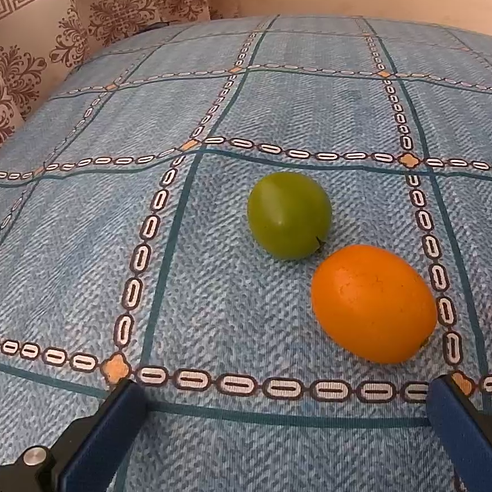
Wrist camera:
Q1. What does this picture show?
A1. A small round green item and a rounded orange item rest on blue fabric with a chain-like grid pattern, with a gripper's dark jaws at the bottom edge.

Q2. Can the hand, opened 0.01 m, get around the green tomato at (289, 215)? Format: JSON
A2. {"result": false}

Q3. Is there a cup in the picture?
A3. No, there isn't.

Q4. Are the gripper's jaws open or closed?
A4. Open

